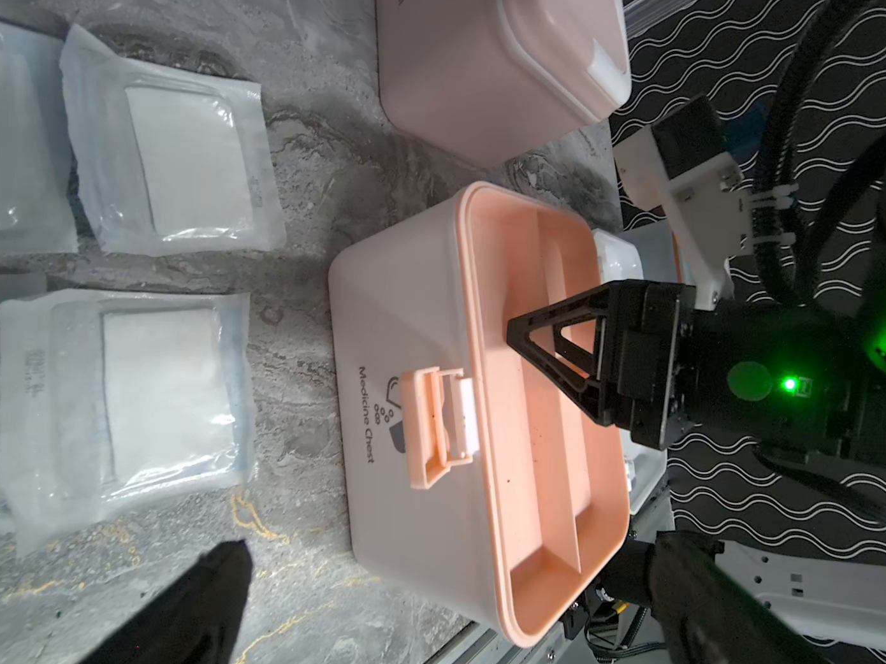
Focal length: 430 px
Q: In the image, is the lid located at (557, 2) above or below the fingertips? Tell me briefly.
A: In the image, the lid located at (557, 2) is above the fingertips.
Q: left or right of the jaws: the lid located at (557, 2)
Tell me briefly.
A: Right!
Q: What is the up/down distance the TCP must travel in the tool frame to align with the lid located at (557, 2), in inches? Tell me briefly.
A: About 5.4 in up.
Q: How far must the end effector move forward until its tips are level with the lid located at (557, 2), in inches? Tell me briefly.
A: That'd be 10.2 in.
